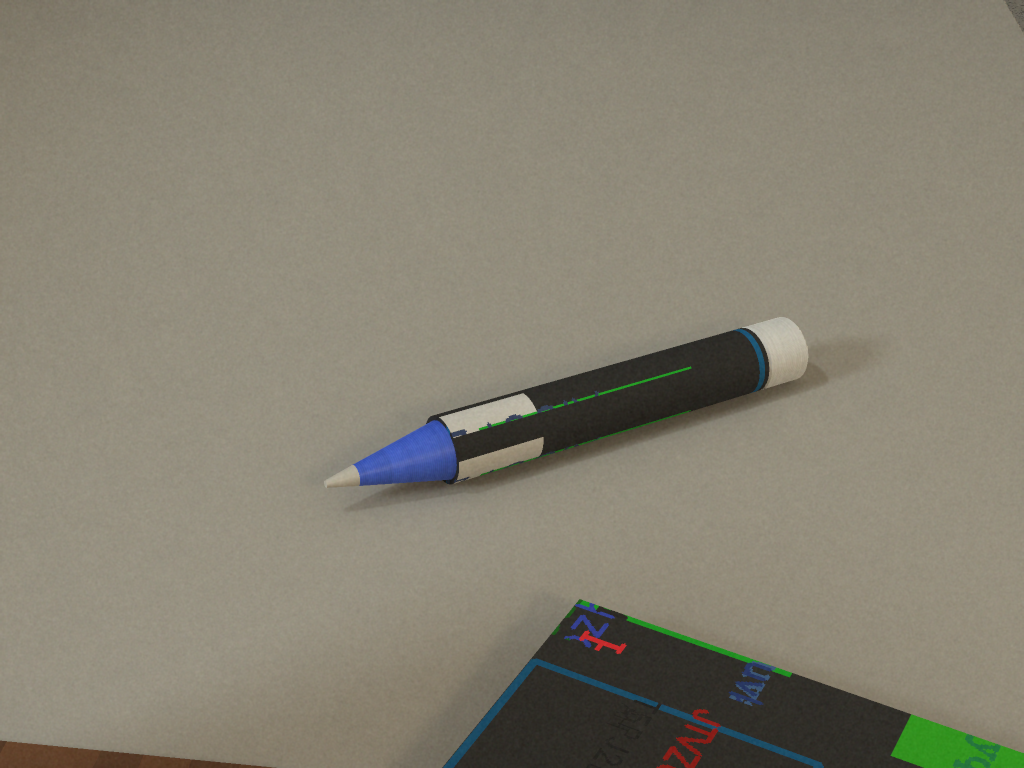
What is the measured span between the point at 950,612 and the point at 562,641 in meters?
0.10

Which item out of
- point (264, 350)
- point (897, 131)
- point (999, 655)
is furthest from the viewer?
point (897, 131)

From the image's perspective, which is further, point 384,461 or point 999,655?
point 384,461

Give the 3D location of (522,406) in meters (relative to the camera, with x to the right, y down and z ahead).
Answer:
(0.003, 0.006, 0.446)

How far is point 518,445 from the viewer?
44.4 cm

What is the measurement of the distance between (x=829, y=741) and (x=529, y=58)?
41.4 cm

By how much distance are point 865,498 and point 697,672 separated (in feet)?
0.33

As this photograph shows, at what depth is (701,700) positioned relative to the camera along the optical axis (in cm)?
36.0

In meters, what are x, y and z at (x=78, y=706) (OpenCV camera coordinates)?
(-0.092, 0.068, 0.372)

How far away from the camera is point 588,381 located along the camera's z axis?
45.7 centimetres

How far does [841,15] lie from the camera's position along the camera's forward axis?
761 millimetres

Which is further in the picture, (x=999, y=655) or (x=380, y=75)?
(x=380, y=75)

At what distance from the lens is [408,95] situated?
26.35 inches

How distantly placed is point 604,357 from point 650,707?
0.16 metres

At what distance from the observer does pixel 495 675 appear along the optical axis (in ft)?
1.26

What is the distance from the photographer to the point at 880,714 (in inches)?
14.07

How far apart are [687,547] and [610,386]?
0.05m

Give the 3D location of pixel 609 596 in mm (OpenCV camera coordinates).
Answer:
(23, 50, 409)

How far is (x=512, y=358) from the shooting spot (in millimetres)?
502

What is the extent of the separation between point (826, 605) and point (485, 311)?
16.0cm

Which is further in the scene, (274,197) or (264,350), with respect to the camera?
(274,197)

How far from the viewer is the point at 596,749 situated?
34.6cm

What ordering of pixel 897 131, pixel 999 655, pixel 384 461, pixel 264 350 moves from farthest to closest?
pixel 897 131
pixel 264 350
pixel 384 461
pixel 999 655
